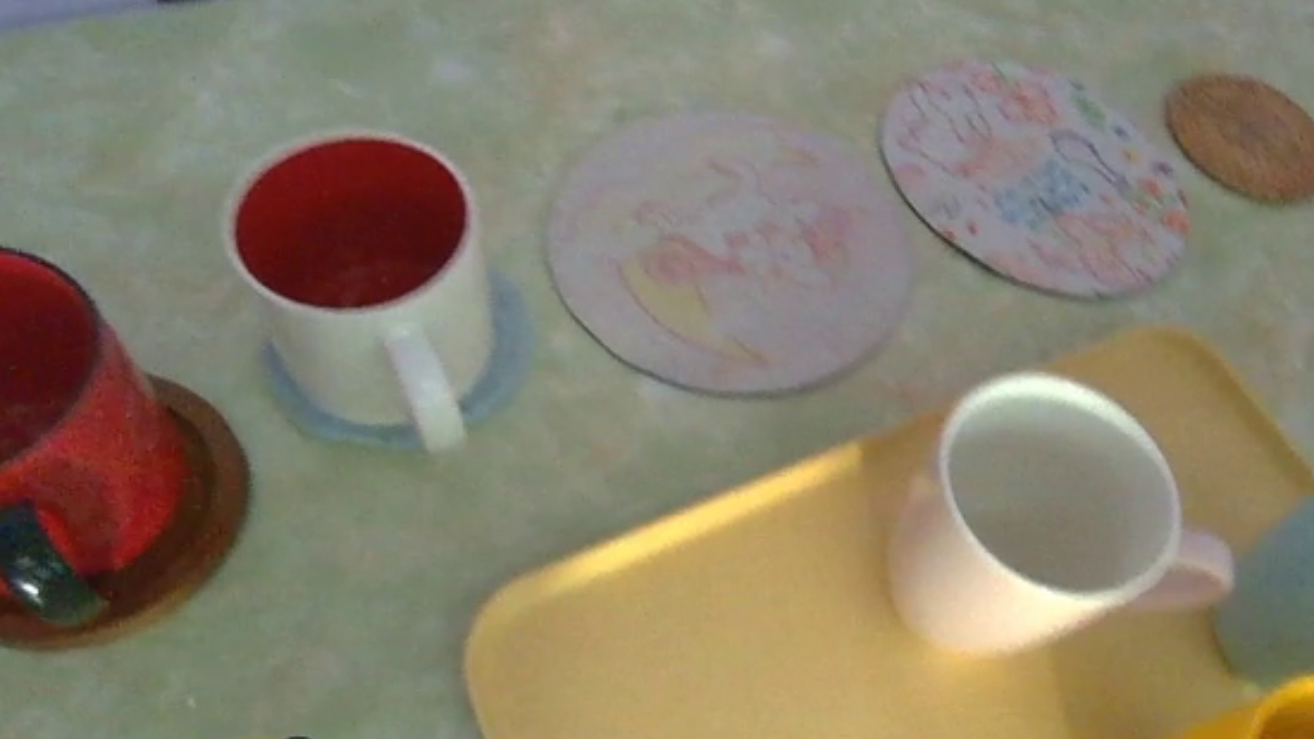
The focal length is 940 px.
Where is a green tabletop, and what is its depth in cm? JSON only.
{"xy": [716, 10], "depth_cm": 55.2}
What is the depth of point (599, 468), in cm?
39.1
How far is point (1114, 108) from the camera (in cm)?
56.8
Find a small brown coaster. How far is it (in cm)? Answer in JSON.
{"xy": [1250, 134], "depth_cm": 57.4}
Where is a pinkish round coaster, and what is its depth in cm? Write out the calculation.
Pixel: (728, 249)
Edges: (544, 253), (914, 253)
Span in pixels = 914 - 544 = 370 px
Physical span ≈ 18.4 cm
Depth = focal length × physical span / span in pixels = 940 × 18.4 / 370 = 46.7 cm
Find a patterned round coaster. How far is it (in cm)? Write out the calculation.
Pixel: (1033, 177)
Edges: (911, 84), (1162, 278)
Span in pixels = √((1162 - 911)² + (278 - 84)²) = 317 px
Physical span ≈ 18.1 cm
Depth = focal length × physical span / span in pixels = 940 × 18.1 / 317 = 53.7 cm
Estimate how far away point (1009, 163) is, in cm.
52.6
